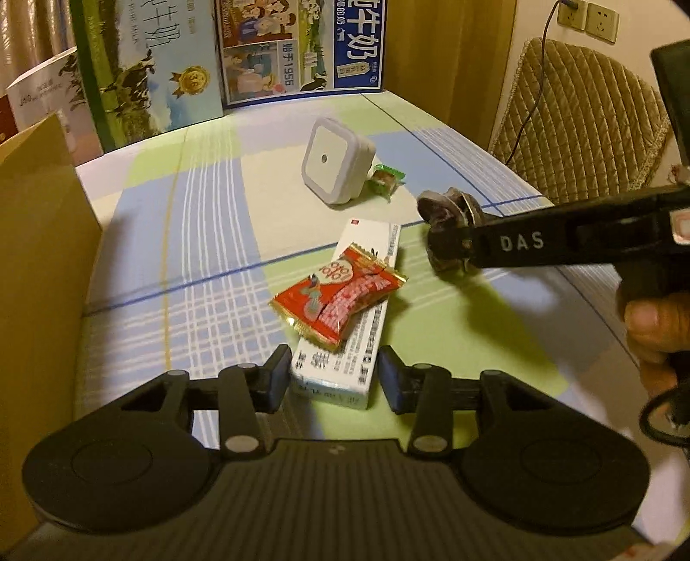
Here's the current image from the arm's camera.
please estimate depth for the white medicine box seen at (345,345)
Answer in mm.
=> 148
please estimate depth for point (504,242)
Answer in mm.
=> 113
please estimate depth for point (209,361)
Answer in mm.
=> 176
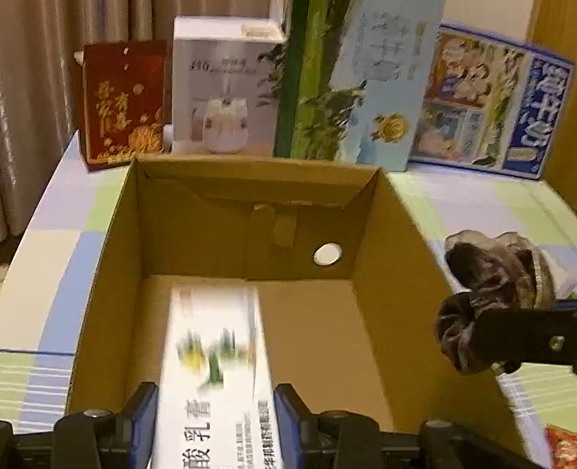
please estimate depth for the cardboard box seen at (396,232)
Answer in mm.
=> 374
please estimate depth for point (539,240)
Answer in mm.
=> 619
please estimate depth for point (502,324)
Answer in mm.
=> 158
